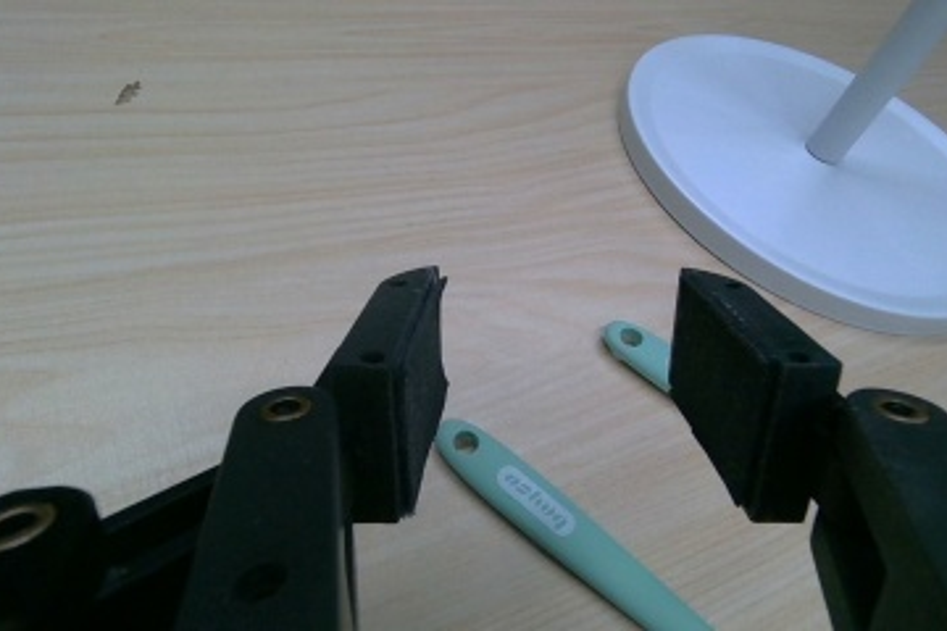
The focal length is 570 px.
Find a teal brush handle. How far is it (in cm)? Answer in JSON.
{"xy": [514, 490], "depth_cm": 15.5}
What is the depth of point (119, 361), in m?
0.158
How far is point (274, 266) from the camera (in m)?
0.188
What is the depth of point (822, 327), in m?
0.229
